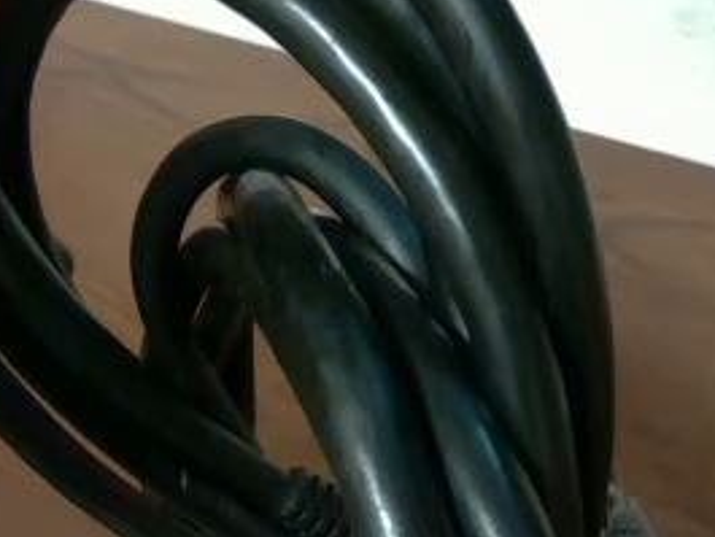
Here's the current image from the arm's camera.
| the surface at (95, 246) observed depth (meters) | 0.687 |
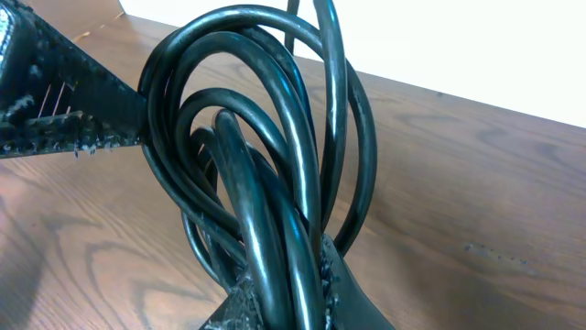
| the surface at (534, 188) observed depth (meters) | 0.449 |
